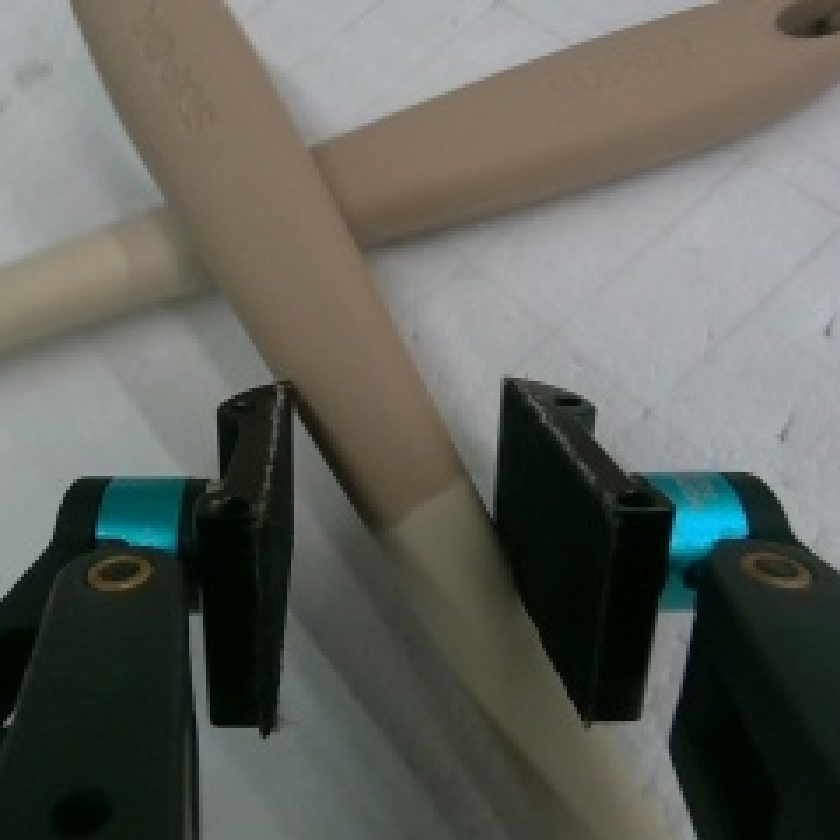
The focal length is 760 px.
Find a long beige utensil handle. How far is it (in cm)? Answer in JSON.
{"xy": [176, 61], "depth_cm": 11.1}
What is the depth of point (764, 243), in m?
0.12
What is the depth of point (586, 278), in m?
0.13
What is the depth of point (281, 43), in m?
0.16
